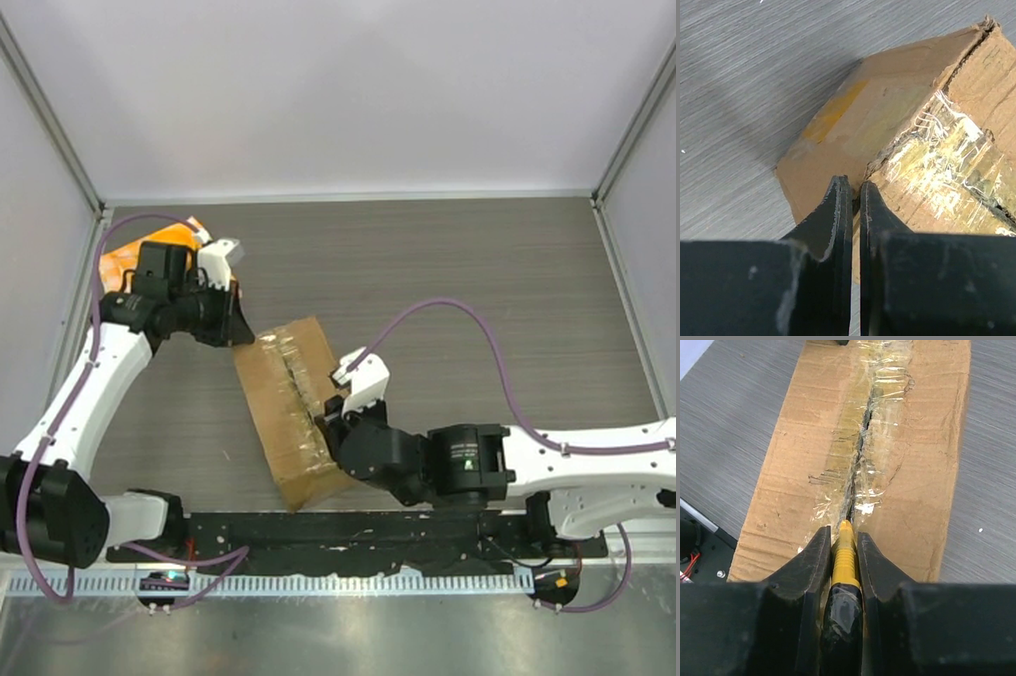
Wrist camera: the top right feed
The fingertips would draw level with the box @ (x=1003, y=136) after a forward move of 0.03 metres.
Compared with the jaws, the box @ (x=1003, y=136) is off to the right.
